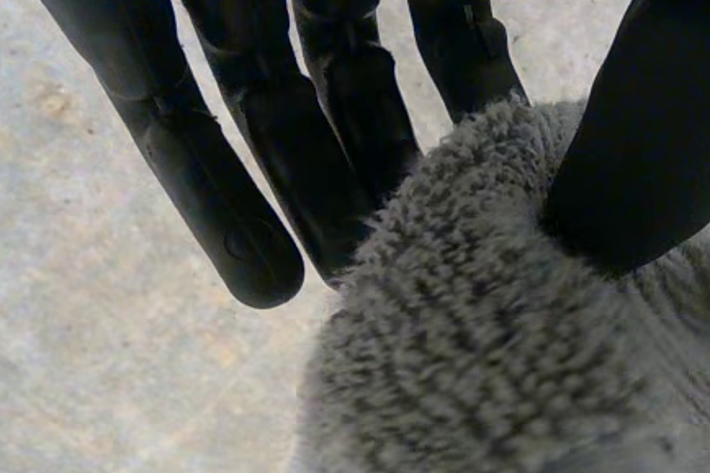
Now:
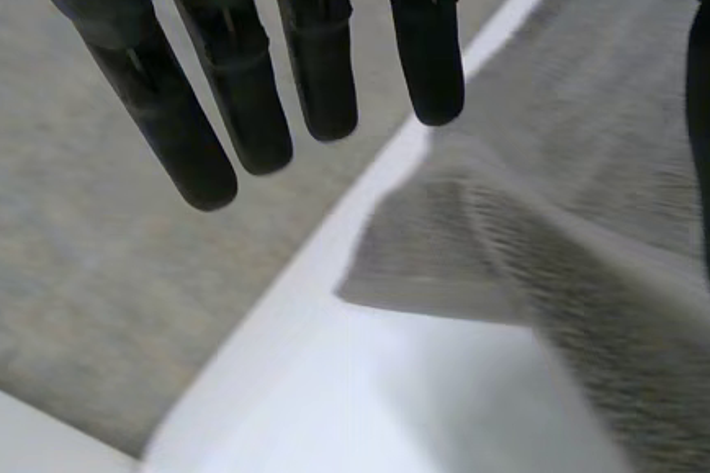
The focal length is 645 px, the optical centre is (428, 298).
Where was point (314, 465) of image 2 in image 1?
out of view
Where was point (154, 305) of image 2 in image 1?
out of view
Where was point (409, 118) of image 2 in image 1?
hidden
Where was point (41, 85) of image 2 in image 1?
[130, 312]
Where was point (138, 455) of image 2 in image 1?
out of view
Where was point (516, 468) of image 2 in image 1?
out of view
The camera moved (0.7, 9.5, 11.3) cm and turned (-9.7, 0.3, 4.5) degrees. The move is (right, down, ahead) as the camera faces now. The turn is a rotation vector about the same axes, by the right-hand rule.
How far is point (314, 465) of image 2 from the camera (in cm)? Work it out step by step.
Match in image 1: out of view, so can't triangulate
Depth by eye ≈ 31.5 cm
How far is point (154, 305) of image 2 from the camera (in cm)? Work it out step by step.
Match in image 1: out of view, so can't triangulate
Depth by eye ≈ 55.8 cm
